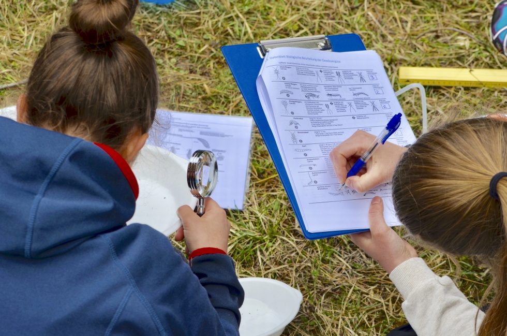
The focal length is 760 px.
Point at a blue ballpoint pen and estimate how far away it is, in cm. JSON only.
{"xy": [374, 145], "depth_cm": 108.9}
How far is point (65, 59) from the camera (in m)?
0.930
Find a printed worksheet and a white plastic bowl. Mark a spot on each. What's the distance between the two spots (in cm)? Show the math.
Printed worksheet: pixel (326, 122), depth ≈ 117.4 cm
White plastic bowl: pixel (161, 189), depth ≈ 123.3 cm
Difference across the image ≈ 28.5 cm
Depth difference = 123.3 − 117.4 = 5.9 cm
Total distance = √(difference across the image² + depth difference²) = √(28.5² + 5.9²) = 29.1 cm
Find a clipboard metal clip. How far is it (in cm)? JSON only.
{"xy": [296, 43], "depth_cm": 123.6}
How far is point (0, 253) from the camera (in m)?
0.881
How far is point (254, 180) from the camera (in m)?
1.456
